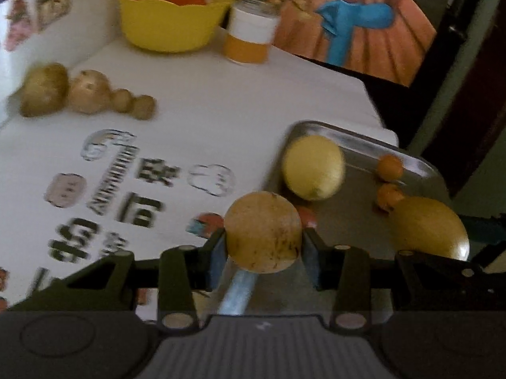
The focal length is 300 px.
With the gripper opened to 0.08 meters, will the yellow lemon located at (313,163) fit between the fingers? yes
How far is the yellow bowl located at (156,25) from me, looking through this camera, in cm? 37.4 centimeters
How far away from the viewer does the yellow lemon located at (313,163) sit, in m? 0.246 meters
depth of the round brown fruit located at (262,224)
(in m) 0.141 meters
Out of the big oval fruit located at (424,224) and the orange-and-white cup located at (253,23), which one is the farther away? the orange-and-white cup
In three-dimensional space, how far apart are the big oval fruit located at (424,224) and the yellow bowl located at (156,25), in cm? 40.8 centimeters
